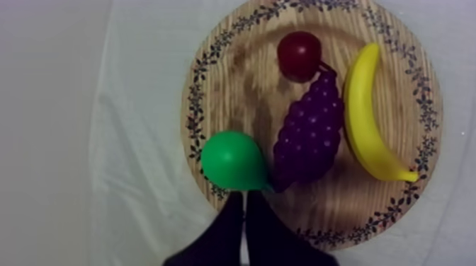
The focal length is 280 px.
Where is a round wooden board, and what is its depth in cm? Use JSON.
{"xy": [234, 85], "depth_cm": 34.7}
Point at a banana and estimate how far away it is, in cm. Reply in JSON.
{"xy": [372, 114], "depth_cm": 25.8}
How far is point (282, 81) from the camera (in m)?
0.324
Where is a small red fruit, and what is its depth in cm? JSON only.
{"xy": [299, 56], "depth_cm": 27.2}
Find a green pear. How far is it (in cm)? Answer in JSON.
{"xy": [234, 160], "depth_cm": 29.4}
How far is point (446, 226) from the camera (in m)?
0.253
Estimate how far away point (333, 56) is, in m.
0.297
